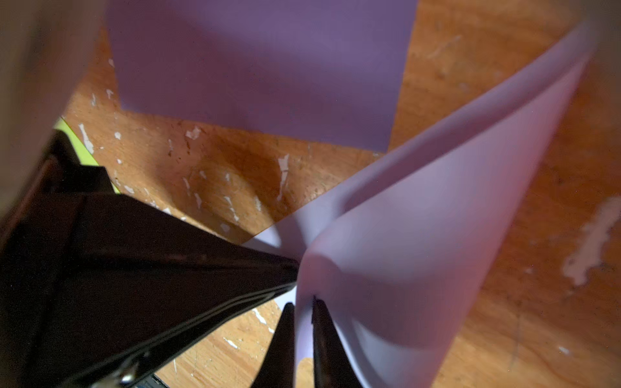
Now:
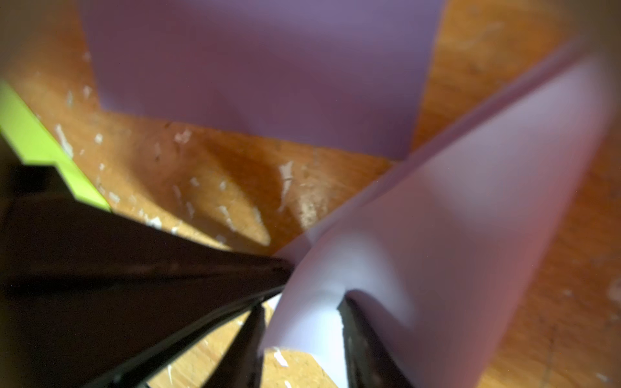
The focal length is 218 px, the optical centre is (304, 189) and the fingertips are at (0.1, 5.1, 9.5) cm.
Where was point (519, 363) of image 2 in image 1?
[491, 338]
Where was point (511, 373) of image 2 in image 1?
[485, 348]
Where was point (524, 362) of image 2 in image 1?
[495, 337]
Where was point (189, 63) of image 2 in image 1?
[201, 71]
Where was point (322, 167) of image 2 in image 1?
[314, 159]
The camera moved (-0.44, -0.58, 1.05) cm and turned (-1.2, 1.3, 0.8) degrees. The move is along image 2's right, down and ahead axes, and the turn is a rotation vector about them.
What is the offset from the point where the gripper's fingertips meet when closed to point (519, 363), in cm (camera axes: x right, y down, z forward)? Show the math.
Match in image 1: (491, 338)
Lens distortion: small
With the camera's turn undone = (491, 338) rotated by (1.2, -1.3, -0.8) degrees = (482, 326)
Shift in x = 482 - 519 = -37 px
Pixels from centre = 482 - 304 = 178 px
Depth = (focal length * move right - pixels from centre * move ahead) / shift = (218 * (-0.44) - 178 * 1.05) / (-37) = (-95.92 - 186.9) / (-37) = -282.82 / (-37) = 7.6 cm
Right of the camera ~ 7.6 cm
Down from the camera ~ 5.7 cm
Offset = (right, down, depth) - fingertips = (7.6, 5.7, 7.6) - (0.1, 5.1, 9.5) = (7.5, 0.6, -1.9) cm
Would the fingertips close on that exact spot? no
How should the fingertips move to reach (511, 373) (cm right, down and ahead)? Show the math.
Match in image 1: (485, 348)
Lens distortion: small
With the camera's turn undone = (485, 348) rotated by (1.2, -1.3, -0.8) degrees = (476, 336)
Shift in y = 336 - 373 = -37 px
Pixels from centre = 336 - 189 = 147 px
Depth = (focal length * move down - pixels from centre * move ahead) / shift = (218 * (-0.58) - 147 * 1.05) / (-37) = (-126.44 - 154.35) / (-37) = -280.79 / (-37) = 7.6 cm
Right of the camera ~ 7.2 cm
Down from the camera ~ 6.0 cm
Offset = (right, down, depth) - fingertips = (7.2, 6.0, 7.6) - (0.1, 5.1, 9.5) = (7.1, 0.9, -1.9) cm
Would the fingertips close on that exact spot? no
